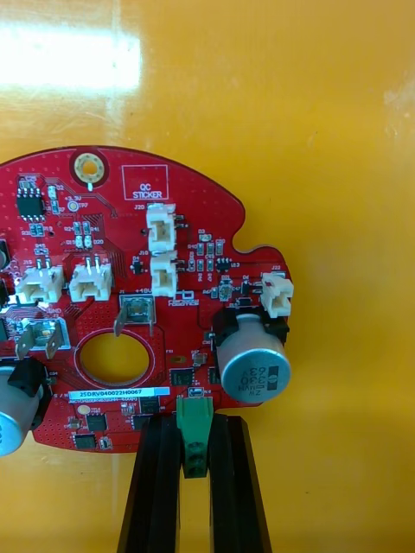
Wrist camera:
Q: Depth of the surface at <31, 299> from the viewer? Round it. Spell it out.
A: three inches
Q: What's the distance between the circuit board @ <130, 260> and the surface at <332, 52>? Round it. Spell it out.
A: three inches
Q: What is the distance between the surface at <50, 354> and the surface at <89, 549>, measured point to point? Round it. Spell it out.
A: three inches
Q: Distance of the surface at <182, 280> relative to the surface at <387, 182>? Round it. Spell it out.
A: two inches
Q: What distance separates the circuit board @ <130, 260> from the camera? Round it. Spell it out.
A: three inches
